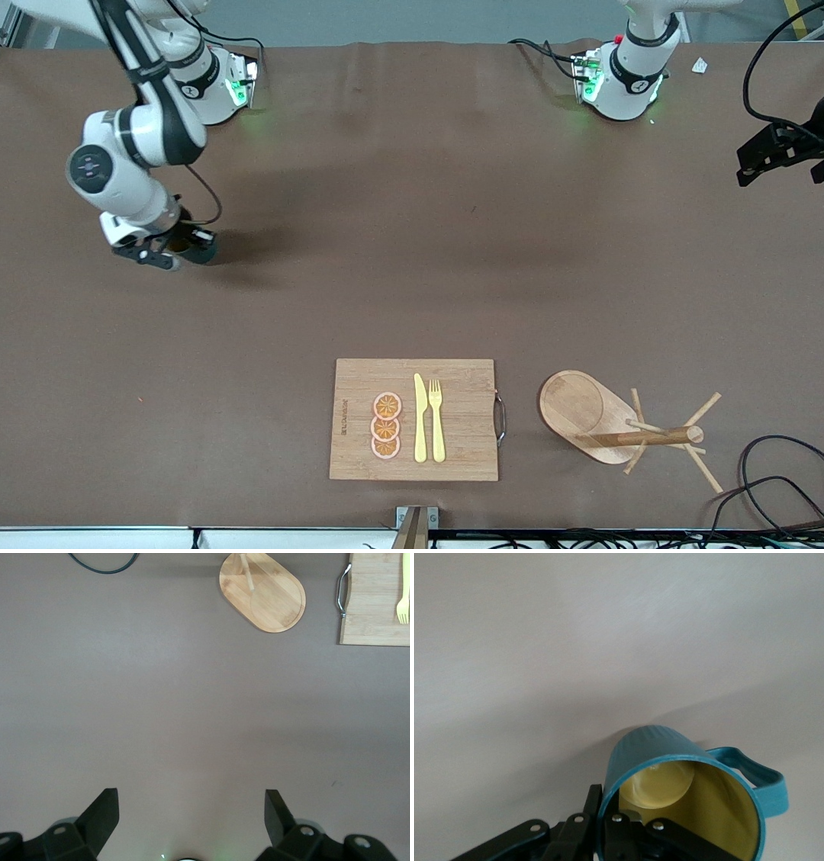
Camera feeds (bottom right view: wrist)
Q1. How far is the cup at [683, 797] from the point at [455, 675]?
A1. About 0.226 meters.

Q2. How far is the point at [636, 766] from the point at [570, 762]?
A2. About 0.135 meters.

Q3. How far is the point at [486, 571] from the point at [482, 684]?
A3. About 0.096 meters.

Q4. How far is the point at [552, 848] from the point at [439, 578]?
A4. About 0.235 meters.

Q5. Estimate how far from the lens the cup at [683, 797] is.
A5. About 0.200 meters.

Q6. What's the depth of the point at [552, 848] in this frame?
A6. About 0.090 meters.

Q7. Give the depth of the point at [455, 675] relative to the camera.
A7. About 0.223 meters.

